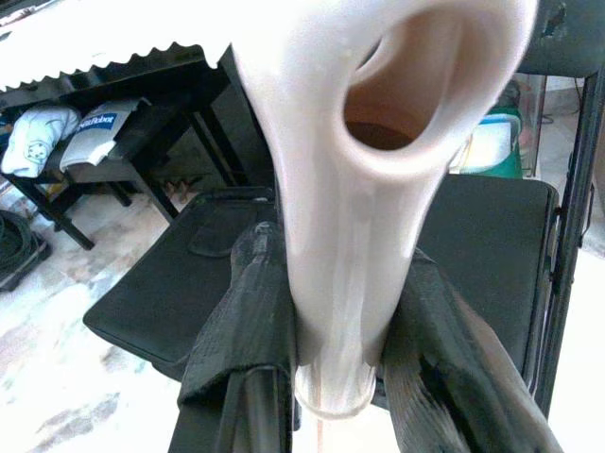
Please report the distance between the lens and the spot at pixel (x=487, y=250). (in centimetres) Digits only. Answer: 49.6
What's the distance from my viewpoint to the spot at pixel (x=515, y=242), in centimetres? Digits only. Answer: 49.4
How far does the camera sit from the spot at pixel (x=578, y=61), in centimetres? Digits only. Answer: 38.4
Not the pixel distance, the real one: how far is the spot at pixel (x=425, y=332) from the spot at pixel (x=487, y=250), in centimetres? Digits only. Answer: 48.7
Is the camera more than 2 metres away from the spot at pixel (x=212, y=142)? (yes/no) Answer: No
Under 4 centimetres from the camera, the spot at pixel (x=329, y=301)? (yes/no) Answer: No
